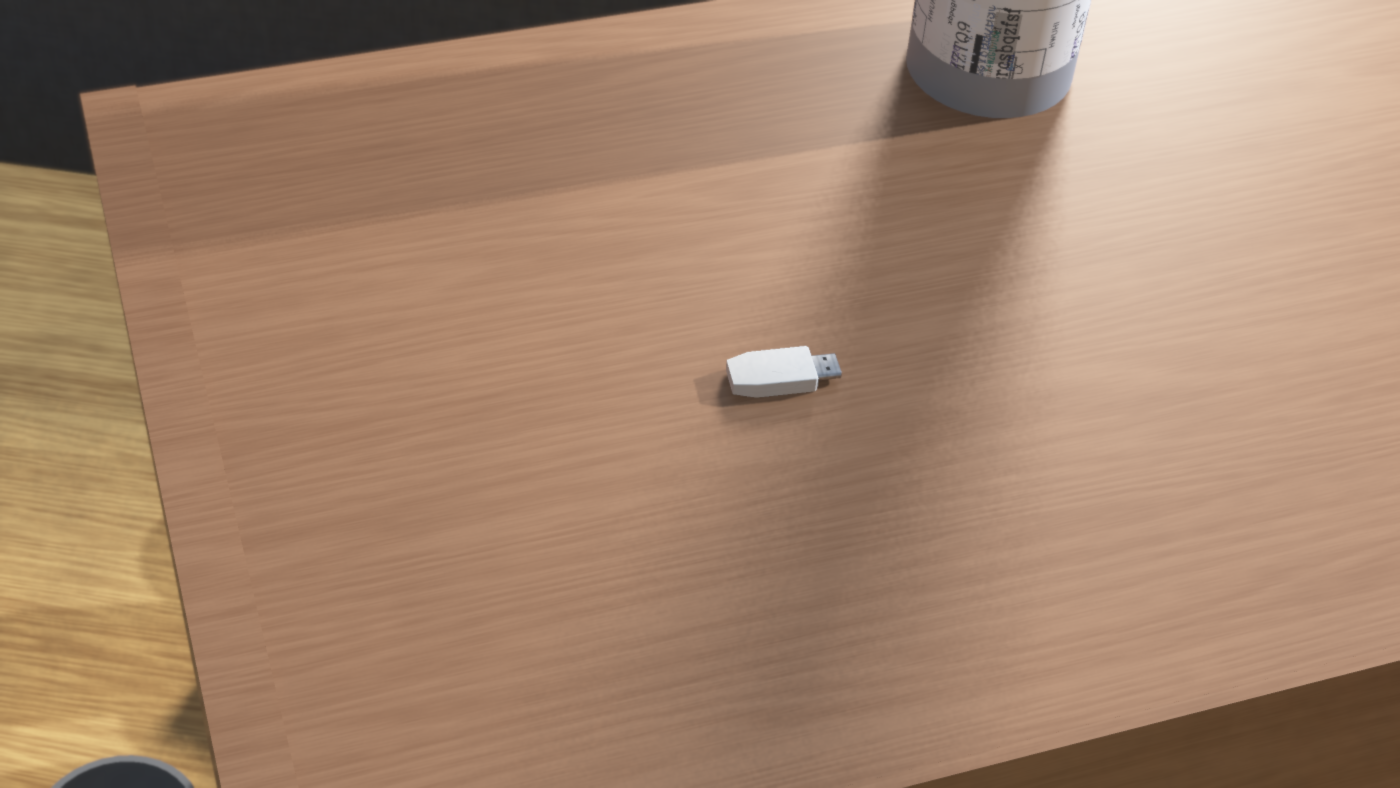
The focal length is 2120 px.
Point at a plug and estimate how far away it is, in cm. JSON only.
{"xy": [780, 371], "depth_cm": 55.4}
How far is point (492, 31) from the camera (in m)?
1.30
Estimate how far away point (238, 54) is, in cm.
134.6
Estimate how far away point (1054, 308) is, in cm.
58.4
